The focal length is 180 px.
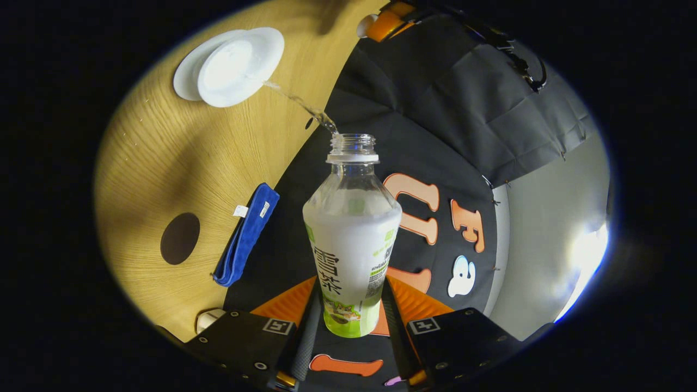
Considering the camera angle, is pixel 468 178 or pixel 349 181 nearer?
pixel 349 181

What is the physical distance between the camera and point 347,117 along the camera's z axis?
732mm

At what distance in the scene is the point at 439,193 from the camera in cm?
77.1

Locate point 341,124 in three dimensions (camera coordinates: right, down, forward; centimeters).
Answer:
(-3.7, -38.2, 71.1)

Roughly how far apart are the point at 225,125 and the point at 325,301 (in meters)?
0.264

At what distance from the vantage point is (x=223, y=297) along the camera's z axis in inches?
14.22

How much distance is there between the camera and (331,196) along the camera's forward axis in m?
0.081

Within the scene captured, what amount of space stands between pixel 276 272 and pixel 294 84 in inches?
22.13

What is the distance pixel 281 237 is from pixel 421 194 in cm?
58.1

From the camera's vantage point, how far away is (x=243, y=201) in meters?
0.355

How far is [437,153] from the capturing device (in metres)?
0.855

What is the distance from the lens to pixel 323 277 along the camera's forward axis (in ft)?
0.312

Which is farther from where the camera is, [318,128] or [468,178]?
[468,178]

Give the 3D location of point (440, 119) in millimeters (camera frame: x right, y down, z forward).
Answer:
(486, -497, 765)

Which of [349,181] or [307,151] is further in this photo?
[307,151]

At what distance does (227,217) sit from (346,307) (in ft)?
1.049

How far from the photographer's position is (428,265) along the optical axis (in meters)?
0.591
